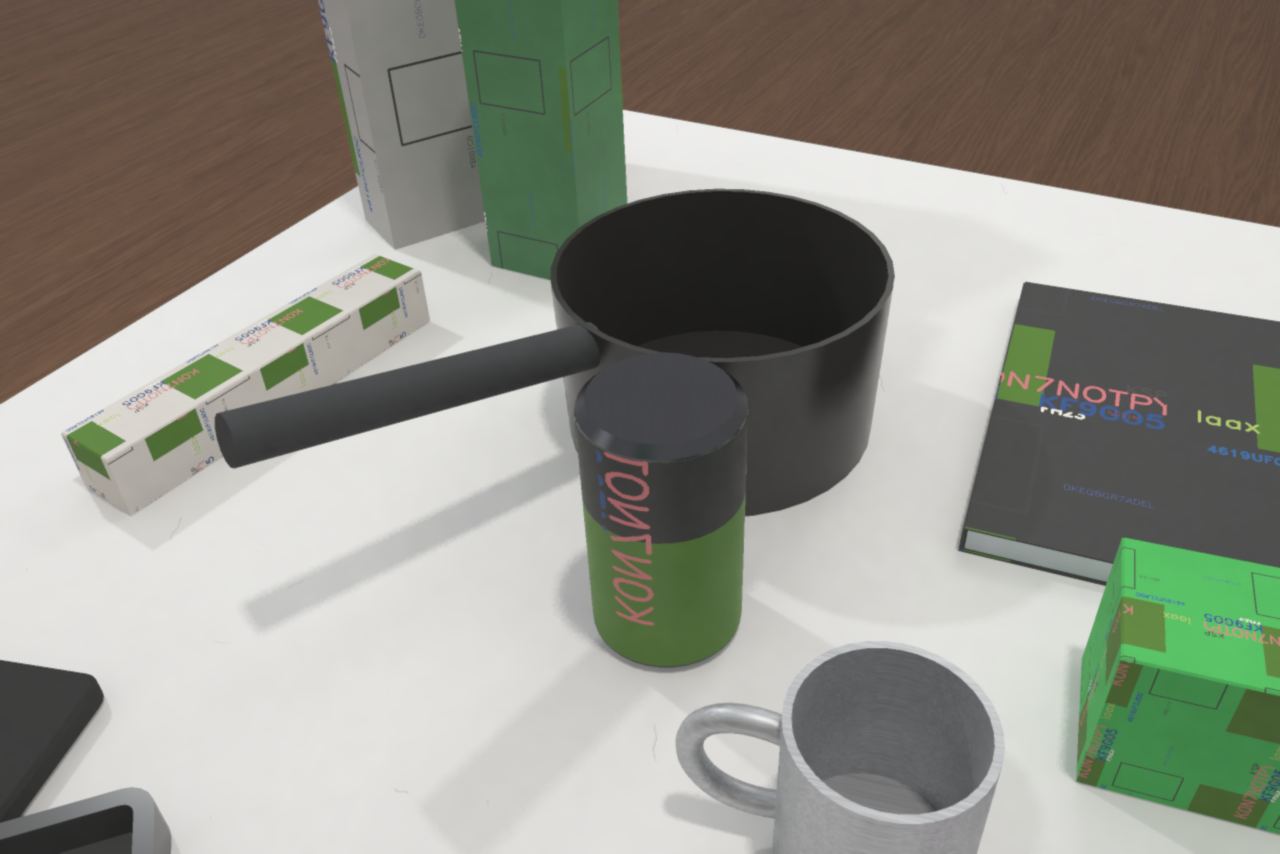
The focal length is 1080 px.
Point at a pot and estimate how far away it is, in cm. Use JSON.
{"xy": [665, 301], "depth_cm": 63.6}
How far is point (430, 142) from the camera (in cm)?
73.0
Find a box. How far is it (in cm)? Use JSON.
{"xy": [241, 373], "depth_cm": 57.8}
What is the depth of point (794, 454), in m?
0.51
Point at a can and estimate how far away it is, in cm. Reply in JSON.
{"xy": [664, 505], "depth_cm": 39.6}
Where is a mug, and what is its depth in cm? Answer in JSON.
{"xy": [867, 752], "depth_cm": 40.1}
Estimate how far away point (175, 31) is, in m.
3.13
